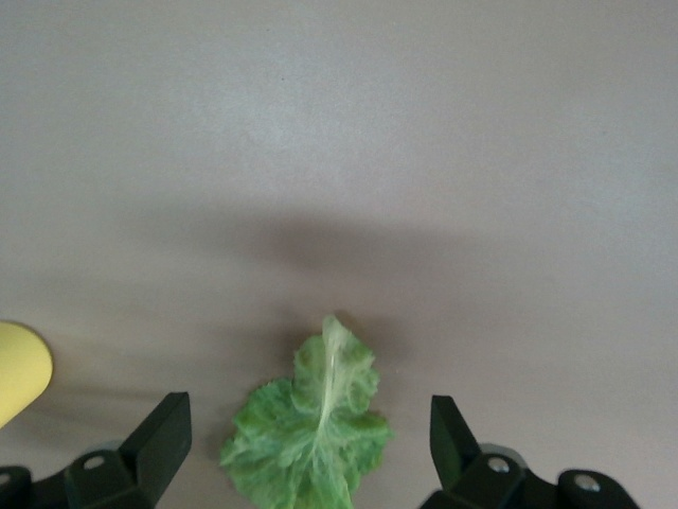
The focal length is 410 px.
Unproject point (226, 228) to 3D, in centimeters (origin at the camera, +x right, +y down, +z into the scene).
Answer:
(-7.8, -1.9, 27.6)

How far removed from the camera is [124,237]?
272 millimetres

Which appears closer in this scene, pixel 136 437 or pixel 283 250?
pixel 136 437

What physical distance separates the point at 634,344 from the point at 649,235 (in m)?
0.085

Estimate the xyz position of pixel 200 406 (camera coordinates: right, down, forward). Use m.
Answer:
(-0.104, 0.111, 0.300)

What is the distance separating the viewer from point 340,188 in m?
0.276

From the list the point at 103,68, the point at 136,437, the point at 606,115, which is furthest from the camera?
the point at 606,115

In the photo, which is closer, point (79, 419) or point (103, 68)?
point (103, 68)

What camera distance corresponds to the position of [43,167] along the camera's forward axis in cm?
26.0

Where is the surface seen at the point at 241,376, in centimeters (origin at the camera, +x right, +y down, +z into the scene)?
(-7.3, 8.8, 29.8)

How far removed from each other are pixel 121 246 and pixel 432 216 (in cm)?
21.2

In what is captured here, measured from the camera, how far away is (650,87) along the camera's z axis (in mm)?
278

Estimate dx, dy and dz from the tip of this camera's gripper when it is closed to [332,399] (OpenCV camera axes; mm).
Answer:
(4, 37, 114)

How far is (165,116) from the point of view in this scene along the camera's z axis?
26.0 cm

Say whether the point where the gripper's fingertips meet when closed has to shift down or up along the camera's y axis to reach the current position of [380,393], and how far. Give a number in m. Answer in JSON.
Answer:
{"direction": "down", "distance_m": 0.044}

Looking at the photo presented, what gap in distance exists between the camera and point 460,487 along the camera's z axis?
0.096 meters

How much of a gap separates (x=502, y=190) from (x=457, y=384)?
0.485ft

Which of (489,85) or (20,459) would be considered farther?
(20,459)

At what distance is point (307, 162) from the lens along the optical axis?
0.271 meters

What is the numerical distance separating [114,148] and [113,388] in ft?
0.550

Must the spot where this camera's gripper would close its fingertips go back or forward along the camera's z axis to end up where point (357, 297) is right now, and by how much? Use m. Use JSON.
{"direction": "forward", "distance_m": 0.128}

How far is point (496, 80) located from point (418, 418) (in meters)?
0.249

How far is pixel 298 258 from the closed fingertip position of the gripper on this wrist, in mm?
134

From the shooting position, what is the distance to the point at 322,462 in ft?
0.971

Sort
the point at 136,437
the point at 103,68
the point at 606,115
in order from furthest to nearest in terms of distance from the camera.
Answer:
1. the point at 606,115
2. the point at 103,68
3. the point at 136,437

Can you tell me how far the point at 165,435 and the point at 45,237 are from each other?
0.691 ft

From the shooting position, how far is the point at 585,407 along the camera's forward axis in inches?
12.71
